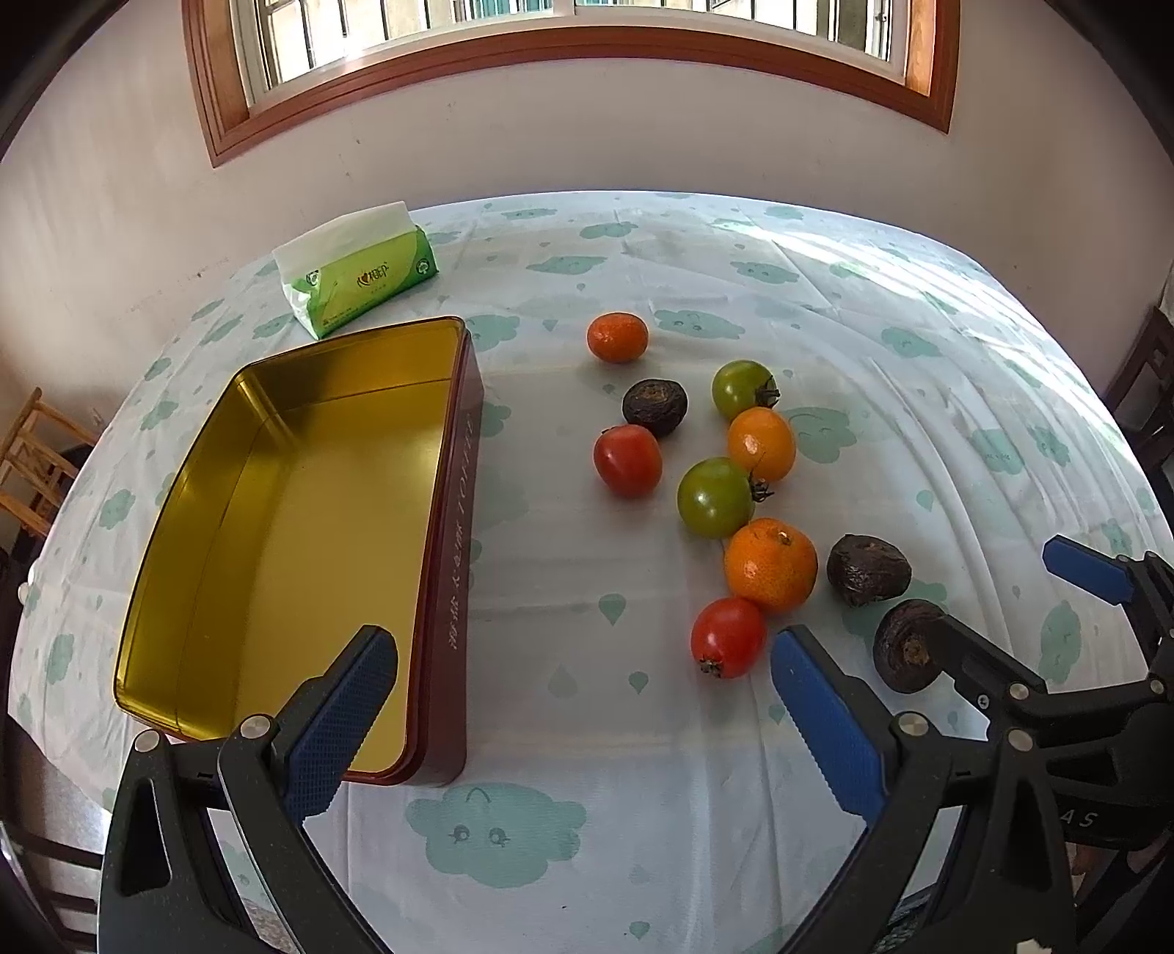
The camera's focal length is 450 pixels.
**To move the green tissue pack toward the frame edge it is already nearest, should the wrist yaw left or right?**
right

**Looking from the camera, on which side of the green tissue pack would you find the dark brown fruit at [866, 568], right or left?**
right

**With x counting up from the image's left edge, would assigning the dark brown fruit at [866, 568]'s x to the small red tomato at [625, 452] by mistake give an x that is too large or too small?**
too large

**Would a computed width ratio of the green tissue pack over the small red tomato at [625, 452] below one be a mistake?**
yes

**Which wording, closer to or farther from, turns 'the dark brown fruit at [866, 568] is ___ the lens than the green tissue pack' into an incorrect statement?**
farther from

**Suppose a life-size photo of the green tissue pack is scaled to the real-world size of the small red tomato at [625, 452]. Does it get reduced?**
yes

